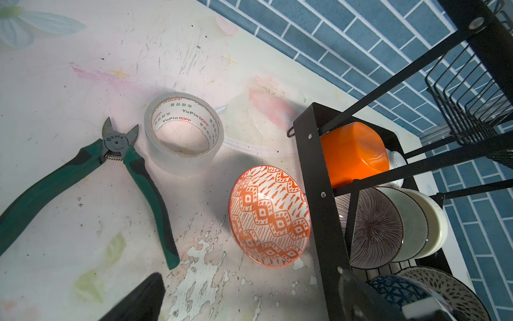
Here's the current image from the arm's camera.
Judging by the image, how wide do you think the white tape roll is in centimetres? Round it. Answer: 9
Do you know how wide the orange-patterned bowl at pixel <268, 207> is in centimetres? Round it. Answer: 11
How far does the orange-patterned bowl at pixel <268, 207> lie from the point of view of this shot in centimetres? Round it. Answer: 28
